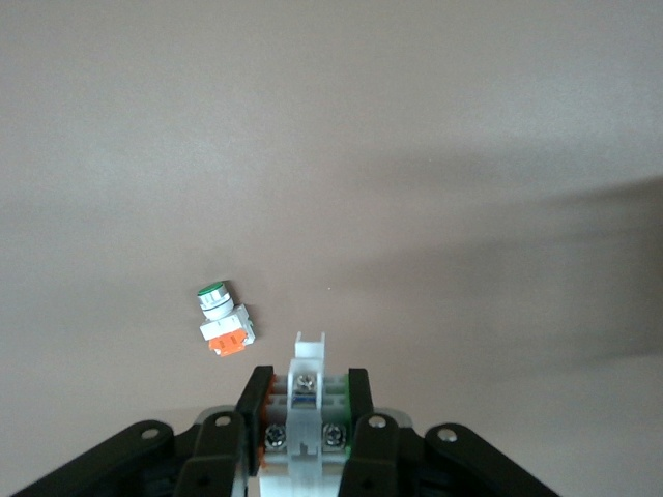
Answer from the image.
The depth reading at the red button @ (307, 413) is twelve centimetres.
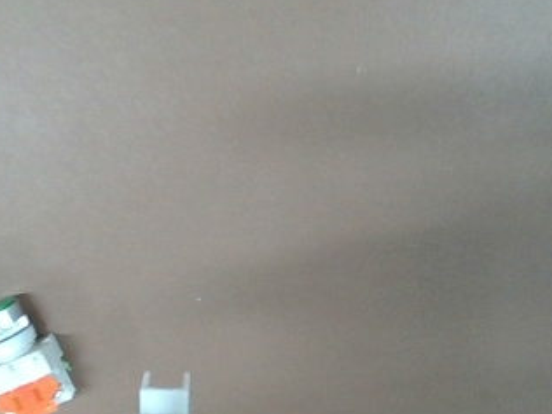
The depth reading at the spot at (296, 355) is thirty-eight centimetres.
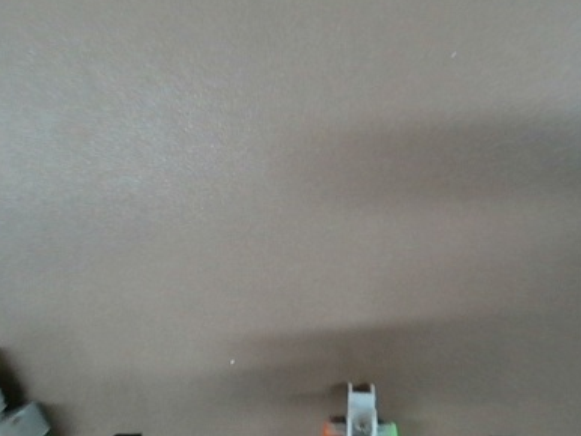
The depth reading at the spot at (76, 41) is twenty-three centimetres.
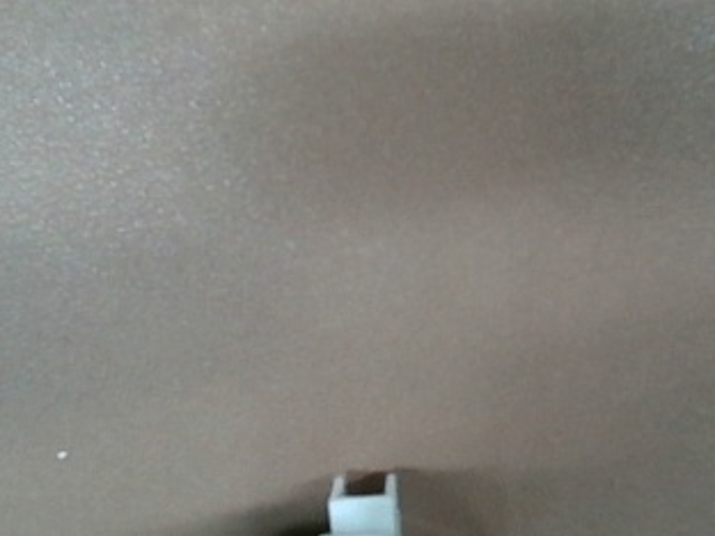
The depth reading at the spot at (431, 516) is sixteen centimetres.
